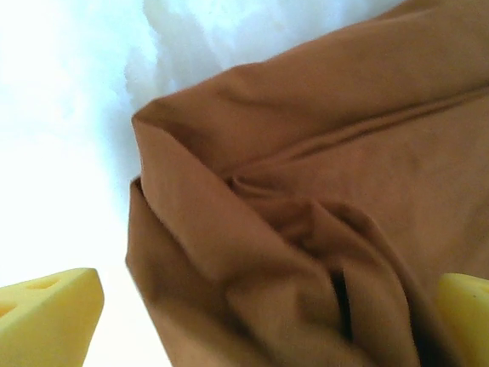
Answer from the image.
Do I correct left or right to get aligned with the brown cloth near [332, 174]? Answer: Right.
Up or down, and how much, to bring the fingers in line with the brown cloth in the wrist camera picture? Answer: Up: 0.2 cm.
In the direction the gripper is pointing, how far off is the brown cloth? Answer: 6.4 cm.
